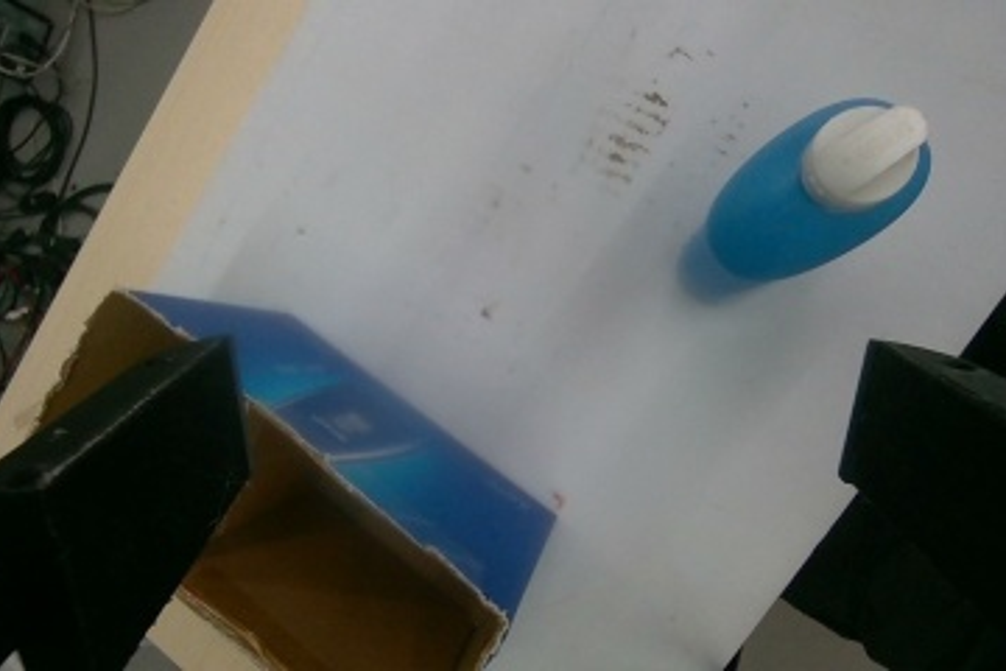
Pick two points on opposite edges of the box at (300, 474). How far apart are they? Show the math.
Real span ~ 17.3 cm
Edges: (199, 608), (373, 378)
Span in pixels = sqrt((373 - 199)**2 + (608 - 378)**2) = 288 px
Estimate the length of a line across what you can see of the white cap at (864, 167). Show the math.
Real span ~ 3.3 cm
Edges: (864, 107), (864, 208)
Span in pixels = 208 - 107 = 101 px
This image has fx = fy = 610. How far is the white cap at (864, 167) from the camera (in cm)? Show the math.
Distance = focal length * real span / span in pixels = 610 * 3.3 / 101 = 19.9 cm
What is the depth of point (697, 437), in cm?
39.2
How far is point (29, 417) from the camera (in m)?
0.529
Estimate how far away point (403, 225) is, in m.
0.438
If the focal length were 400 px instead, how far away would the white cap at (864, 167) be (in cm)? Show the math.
Distance = focal length * real span / span in pixels = 400 * 3.3 / 101 = 13.1 cm
